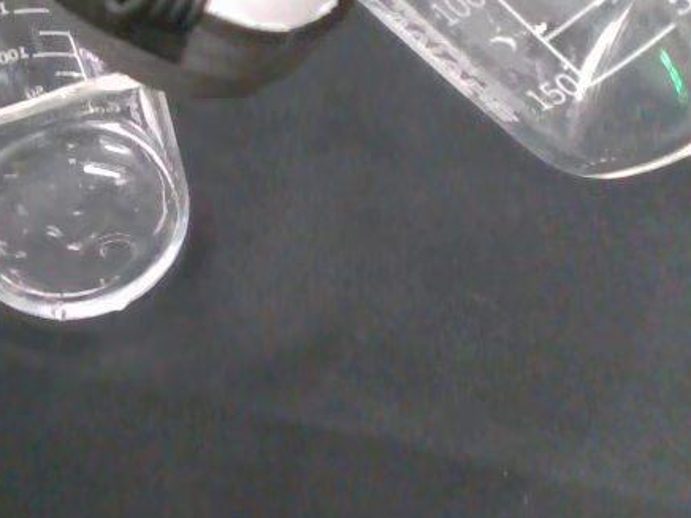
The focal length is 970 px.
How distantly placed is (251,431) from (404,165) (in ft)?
0.31

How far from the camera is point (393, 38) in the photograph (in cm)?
31.2

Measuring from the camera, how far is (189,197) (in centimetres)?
28.4

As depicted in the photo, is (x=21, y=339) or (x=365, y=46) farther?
(x=365, y=46)

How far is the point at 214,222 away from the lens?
28.1 centimetres

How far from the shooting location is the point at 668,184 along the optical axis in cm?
29.4

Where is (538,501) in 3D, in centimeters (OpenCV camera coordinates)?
(5.0, 6.3, 25.0)

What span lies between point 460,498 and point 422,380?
0.108 feet

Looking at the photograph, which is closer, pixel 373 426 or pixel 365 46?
pixel 373 426

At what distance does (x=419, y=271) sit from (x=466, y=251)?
1.6cm

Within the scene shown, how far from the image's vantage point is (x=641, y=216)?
288 millimetres

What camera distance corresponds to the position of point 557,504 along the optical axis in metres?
0.25

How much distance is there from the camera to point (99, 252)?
0.26m

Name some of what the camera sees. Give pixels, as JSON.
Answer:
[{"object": "clear glass beaker", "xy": [601, 37]}]

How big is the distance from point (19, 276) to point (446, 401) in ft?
0.39

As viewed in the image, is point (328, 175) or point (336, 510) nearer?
point (336, 510)

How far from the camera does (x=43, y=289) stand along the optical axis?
10.08 inches

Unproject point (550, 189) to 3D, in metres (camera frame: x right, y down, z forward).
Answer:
(0.061, -0.021, 0.291)
